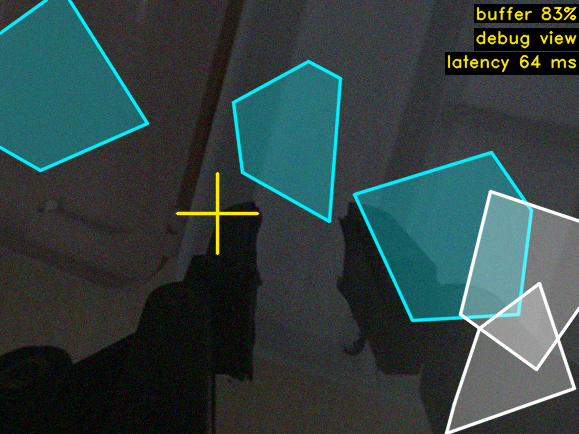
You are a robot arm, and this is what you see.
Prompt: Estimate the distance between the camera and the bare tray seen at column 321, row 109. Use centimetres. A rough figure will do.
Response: 18

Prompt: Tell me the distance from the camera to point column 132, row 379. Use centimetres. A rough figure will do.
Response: 5

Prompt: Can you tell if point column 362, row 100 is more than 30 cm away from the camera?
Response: No.

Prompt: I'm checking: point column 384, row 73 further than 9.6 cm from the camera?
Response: Yes.

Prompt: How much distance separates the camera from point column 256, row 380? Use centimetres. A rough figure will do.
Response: 28

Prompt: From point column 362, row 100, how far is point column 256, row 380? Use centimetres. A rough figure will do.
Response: 21

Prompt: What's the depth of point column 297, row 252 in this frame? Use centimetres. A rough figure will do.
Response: 19

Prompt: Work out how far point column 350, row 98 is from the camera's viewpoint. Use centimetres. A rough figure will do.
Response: 18

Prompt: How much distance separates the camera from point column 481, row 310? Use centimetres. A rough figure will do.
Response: 7

